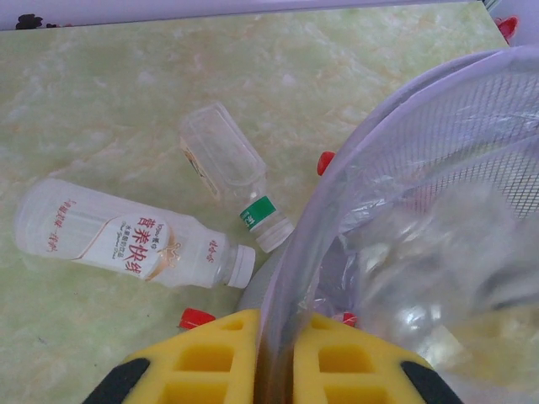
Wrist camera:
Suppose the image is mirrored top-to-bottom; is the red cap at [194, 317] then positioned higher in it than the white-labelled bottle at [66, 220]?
Yes

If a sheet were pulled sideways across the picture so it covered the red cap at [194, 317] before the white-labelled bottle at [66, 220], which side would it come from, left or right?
Right

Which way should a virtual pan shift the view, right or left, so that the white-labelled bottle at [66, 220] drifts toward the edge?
Right

